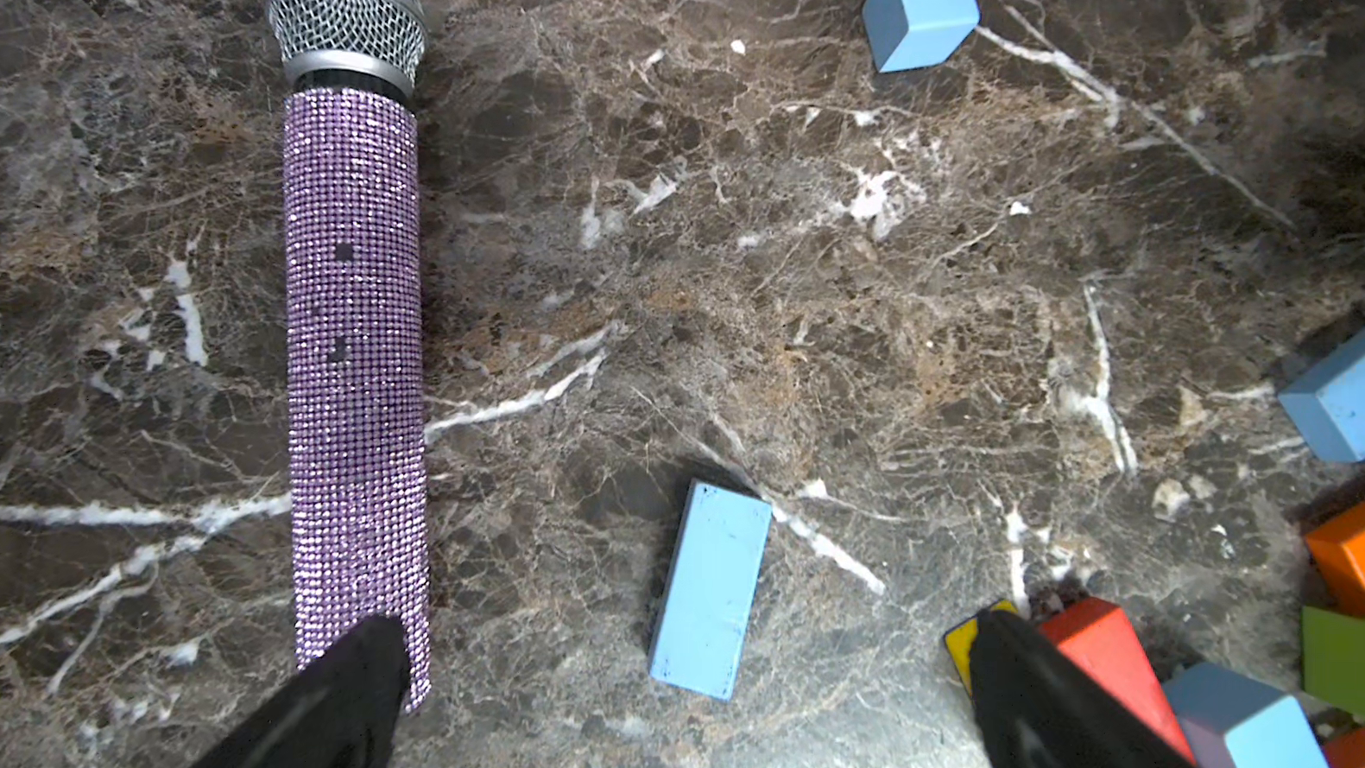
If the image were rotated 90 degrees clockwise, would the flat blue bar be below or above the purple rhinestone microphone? below
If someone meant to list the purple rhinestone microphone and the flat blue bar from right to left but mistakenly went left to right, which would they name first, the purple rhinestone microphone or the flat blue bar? the purple rhinestone microphone
